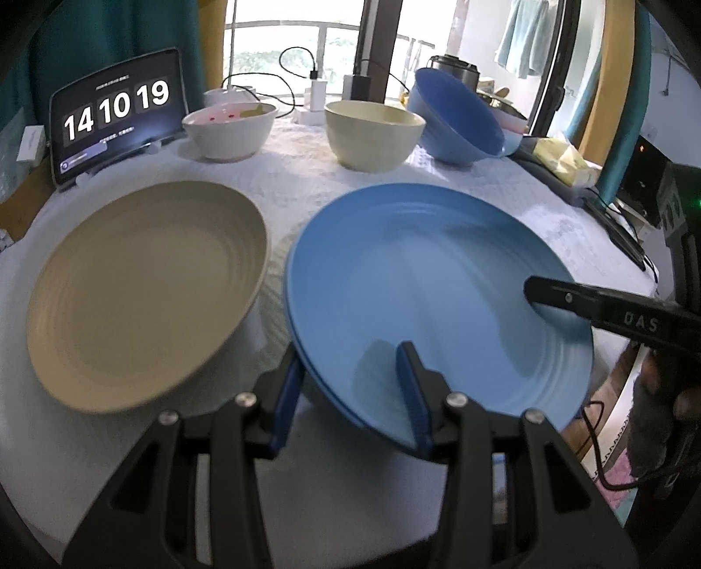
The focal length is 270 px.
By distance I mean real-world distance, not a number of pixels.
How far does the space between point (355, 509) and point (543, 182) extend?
21.34 inches

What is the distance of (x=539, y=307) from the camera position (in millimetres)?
162

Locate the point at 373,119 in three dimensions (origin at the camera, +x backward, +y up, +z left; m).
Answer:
(-0.310, 0.217, -0.033)

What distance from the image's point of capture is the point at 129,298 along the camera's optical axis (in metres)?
0.133

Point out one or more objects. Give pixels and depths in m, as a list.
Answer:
- white bowl (227, 129): 0.226 m
- cream bowl (372, 131): 0.233 m
- blue plate (420, 279): 0.175 m
- beige plate (145, 293): 0.138 m

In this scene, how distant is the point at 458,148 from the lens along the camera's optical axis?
0.908 feet

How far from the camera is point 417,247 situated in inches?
7.62

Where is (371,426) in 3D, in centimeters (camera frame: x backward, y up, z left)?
(-8.6, -5.2, -0.8)

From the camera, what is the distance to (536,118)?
0.767 m

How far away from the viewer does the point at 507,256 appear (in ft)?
0.638

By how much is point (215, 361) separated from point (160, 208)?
150 millimetres

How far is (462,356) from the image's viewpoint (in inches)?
5.42

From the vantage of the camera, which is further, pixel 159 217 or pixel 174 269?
pixel 159 217

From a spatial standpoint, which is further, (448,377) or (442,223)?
(442,223)

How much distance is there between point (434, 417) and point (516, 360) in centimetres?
10.0

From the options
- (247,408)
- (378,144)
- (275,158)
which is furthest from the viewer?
(275,158)

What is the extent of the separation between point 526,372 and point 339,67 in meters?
2.196

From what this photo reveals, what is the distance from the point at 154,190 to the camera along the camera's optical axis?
17.8cm
